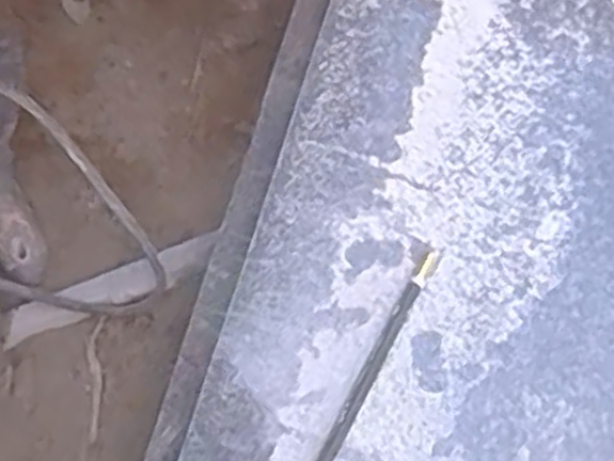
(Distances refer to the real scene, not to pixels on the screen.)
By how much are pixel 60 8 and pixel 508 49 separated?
371mm

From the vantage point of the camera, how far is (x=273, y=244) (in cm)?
43.1

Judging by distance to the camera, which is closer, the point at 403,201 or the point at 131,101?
the point at 403,201

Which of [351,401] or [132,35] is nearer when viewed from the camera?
[351,401]

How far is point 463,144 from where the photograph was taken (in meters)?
0.45

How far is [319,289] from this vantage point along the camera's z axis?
16.77 inches

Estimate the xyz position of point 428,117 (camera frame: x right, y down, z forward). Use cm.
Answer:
(6.6, -6.1, 45.5)

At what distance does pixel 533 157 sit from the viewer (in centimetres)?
45.1

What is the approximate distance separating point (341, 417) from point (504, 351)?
0.09m

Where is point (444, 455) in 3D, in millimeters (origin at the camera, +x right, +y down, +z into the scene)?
(67, 109, 406)

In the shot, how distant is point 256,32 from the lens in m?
0.64

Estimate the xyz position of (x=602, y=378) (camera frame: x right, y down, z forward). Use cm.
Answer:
(14.7, 7.3, 42.0)

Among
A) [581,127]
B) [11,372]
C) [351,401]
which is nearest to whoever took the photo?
[351,401]

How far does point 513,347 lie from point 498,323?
14 mm

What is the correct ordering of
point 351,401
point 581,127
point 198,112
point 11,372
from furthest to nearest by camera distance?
point 198,112, point 11,372, point 581,127, point 351,401

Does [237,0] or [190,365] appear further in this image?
[237,0]

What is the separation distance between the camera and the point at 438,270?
0.43 metres

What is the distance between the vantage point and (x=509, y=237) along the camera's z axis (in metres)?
0.44

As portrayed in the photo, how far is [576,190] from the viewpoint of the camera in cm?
44.7

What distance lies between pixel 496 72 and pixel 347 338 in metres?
0.17

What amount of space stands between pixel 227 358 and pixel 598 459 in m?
0.19

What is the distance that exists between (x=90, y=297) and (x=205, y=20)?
0.25 m

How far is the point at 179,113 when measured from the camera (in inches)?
24.60
